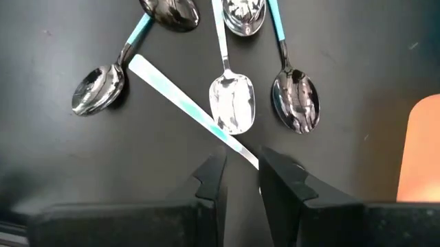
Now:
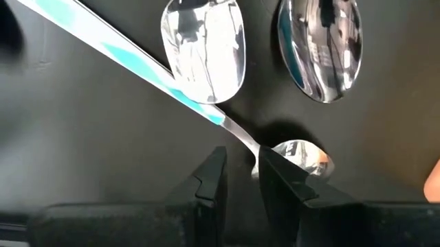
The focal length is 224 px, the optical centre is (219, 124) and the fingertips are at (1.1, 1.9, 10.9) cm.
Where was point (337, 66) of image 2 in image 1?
[303, 105]
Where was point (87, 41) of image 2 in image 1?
[170, 99]
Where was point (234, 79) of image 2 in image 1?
[249, 117]
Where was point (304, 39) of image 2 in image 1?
[286, 96]
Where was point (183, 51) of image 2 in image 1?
[220, 101]
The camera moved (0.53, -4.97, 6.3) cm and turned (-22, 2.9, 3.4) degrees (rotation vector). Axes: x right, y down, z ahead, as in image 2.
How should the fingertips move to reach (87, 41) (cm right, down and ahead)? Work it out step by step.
In image 1: (170, 99)
Lens distortion: small
With the camera's turn undone = (170, 99) rotated by (22, -2.9, -3.4) degrees = (146, 6)
Shift in x = 146 − 87 = 59 px
Pixels from centre = 146 − 219 = -73 px
Depth = (focal length × move right − pixels from centre × move ahead) / shift = (224 × 0.53 − (-73) × 6.3) / 59 = (118.72 − (-459.9)) / 59 = 578.62 / 59 = 9.8 cm
Right of the camera = (x − centre x) × depth / focal length = (87 − 219) × 9.8 / 224 = -5.8 cm
Down from the camera = (y − centre y) × depth / focal length = (41 − 124) × 9.8 / 224 = -3.6 cm
From the fingertips = (right, down, depth) − fingertips = (-5.8, -3.6, 9.8) − (1.1, 1.9, 10.9) = (-6.9, -5.5, -1.1) cm
Between the fingers? no
